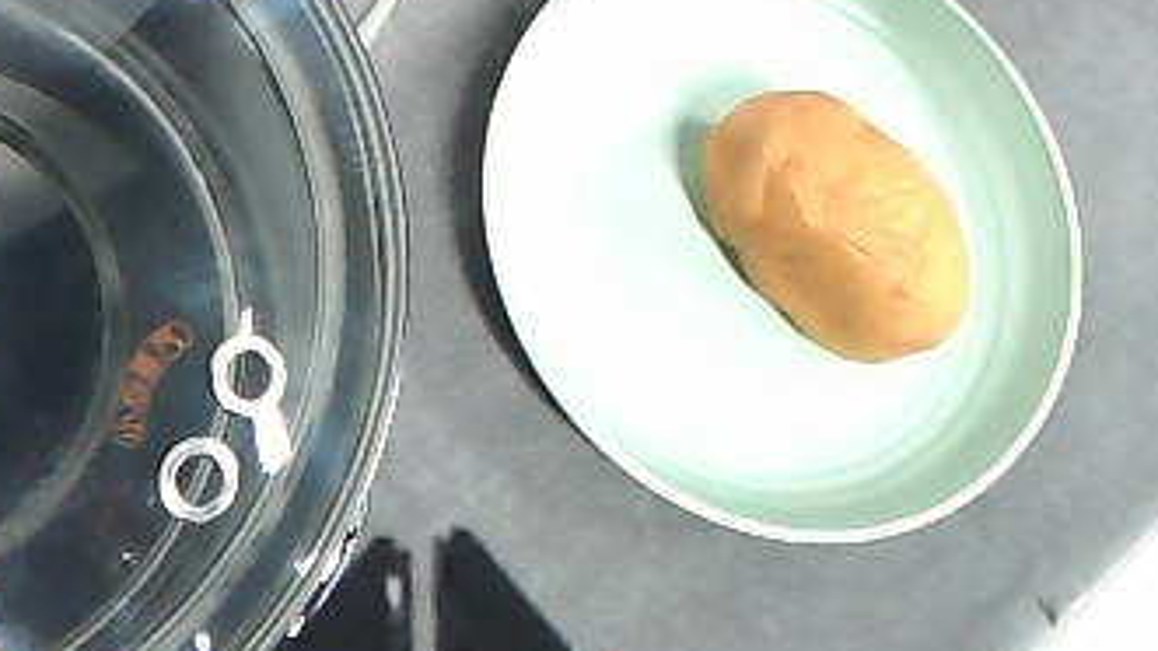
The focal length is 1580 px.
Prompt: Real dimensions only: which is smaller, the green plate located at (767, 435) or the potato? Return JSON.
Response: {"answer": "potato"}

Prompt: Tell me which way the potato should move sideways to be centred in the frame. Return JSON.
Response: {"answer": "left"}

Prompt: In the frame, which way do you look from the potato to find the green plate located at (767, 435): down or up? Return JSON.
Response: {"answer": "down"}

